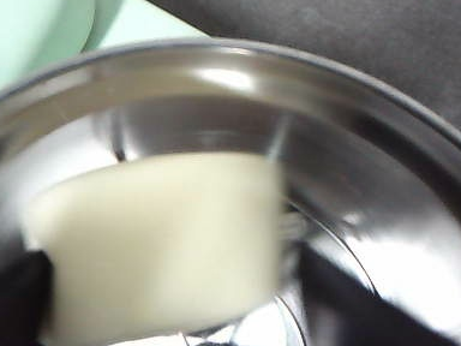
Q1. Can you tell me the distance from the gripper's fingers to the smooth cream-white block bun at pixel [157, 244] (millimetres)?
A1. 6 mm

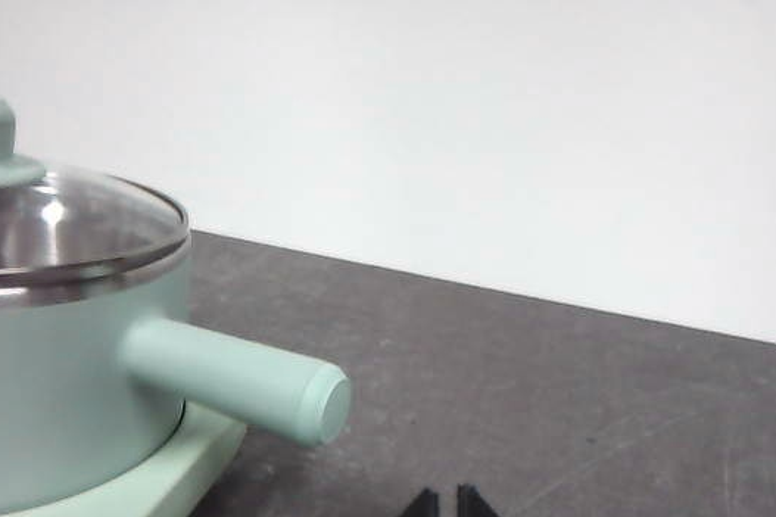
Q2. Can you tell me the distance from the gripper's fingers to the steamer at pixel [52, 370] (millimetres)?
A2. 173 mm

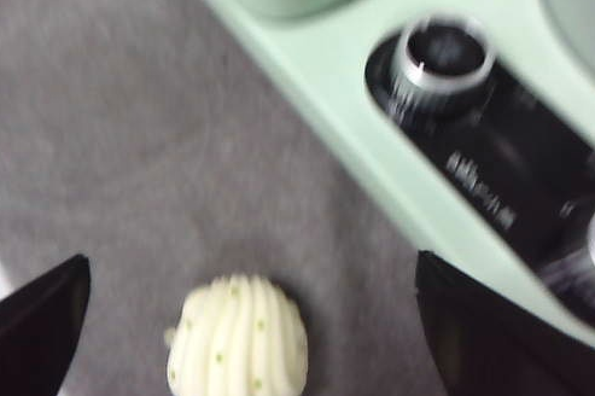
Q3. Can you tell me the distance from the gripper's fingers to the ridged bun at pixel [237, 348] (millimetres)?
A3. 87 mm

